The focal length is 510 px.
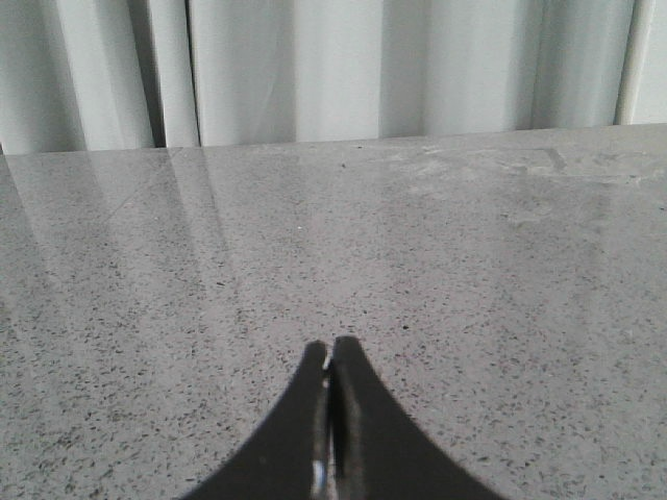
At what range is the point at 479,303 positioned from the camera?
29.6 cm

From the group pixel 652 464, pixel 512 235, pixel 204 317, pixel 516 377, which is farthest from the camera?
pixel 512 235

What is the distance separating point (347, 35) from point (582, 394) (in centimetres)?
49.1

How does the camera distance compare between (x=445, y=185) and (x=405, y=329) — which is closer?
(x=405, y=329)

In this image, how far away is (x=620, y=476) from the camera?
0.617 feet

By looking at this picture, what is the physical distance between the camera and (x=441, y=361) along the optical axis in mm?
251

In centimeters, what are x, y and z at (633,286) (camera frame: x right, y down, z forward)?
(17.9, 2.9, 30.5)

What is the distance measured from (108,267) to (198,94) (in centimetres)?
33.2

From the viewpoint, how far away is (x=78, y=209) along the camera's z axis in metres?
0.470

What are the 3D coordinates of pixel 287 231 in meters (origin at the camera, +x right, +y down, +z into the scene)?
(-0.034, -0.005, 0.404)

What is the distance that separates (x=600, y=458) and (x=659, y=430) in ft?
0.105

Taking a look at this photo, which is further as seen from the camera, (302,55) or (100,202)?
(302,55)

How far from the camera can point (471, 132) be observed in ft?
2.167

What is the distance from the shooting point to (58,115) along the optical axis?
2.240 feet

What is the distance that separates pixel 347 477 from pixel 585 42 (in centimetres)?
67.0

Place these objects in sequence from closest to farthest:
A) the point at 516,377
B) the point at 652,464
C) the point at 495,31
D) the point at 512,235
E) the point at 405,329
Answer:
the point at 652,464, the point at 516,377, the point at 405,329, the point at 512,235, the point at 495,31

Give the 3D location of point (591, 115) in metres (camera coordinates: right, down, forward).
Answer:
(0.328, -0.154, 0.649)

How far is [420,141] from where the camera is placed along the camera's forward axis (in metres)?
0.630

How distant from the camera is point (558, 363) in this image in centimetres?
24.6

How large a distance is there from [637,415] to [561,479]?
0.053 meters

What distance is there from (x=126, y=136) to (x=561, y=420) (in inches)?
23.55

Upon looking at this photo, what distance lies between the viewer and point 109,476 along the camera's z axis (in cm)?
20.0

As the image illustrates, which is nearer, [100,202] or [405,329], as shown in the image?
[405,329]
